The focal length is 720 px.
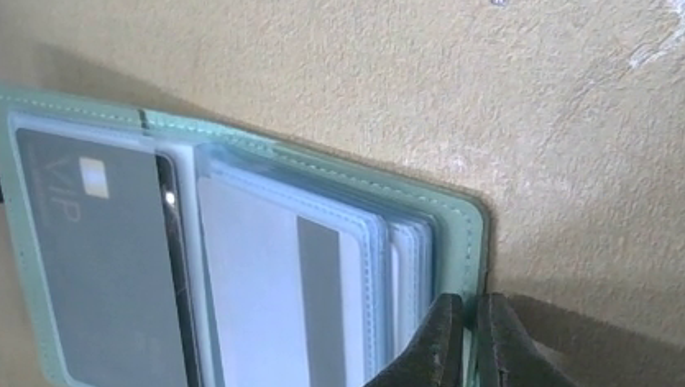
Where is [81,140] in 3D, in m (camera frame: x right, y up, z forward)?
(-0.067, 0.014, 0.205)

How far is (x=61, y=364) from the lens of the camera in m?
0.25

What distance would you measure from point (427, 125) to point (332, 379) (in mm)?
66

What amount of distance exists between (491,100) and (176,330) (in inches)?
4.67

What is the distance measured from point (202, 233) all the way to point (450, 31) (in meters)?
0.09

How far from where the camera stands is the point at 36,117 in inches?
8.41

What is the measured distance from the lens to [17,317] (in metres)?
0.32

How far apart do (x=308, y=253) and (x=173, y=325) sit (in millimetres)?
65

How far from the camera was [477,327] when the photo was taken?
0.13m

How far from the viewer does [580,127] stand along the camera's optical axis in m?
0.12

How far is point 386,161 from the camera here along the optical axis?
0.16m

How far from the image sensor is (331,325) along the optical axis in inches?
6.49

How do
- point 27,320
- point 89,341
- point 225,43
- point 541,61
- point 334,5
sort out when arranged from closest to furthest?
1. point 541,61
2. point 334,5
3. point 225,43
4. point 89,341
5. point 27,320

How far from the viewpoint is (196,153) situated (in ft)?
0.59

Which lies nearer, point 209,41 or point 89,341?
point 209,41

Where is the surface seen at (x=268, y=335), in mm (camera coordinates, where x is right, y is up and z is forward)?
(-18, -36, 183)

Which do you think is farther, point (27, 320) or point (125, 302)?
point (27, 320)

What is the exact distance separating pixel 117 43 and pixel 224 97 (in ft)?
0.14

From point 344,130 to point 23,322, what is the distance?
8.58 inches

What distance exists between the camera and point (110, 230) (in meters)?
0.21

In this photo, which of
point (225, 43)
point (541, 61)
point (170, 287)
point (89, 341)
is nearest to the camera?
point (541, 61)

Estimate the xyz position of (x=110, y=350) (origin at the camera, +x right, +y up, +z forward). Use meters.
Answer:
(-0.069, -0.048, 0.232)

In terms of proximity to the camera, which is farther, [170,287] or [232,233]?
[170,287]
